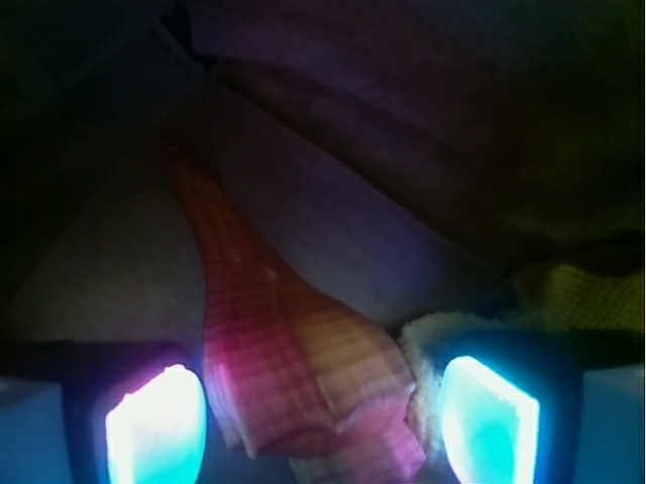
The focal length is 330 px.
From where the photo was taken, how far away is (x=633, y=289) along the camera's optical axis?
0.243 ft

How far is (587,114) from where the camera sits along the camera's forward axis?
0.218 ft

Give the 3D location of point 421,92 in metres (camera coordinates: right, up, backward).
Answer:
(0.027, 0.037, -0.077)

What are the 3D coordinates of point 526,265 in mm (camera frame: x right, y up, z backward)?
(59, -5, -87)

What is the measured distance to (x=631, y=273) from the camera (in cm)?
7.5

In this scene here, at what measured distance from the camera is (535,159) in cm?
7.7

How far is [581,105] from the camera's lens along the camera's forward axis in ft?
0.216

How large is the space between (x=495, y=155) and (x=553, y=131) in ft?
0.044

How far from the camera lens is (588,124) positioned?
0.067m

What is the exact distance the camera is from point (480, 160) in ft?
0.268

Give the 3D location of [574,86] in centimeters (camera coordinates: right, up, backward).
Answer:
(5.6, 3.4, -6.4)

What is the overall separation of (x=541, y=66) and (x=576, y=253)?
51mm

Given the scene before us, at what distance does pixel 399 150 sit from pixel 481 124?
0.020 m

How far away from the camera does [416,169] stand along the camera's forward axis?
8.6cm

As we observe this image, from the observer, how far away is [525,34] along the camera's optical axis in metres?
0.061

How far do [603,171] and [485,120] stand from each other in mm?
31

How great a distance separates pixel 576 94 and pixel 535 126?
10 mm

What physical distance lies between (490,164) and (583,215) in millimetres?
28
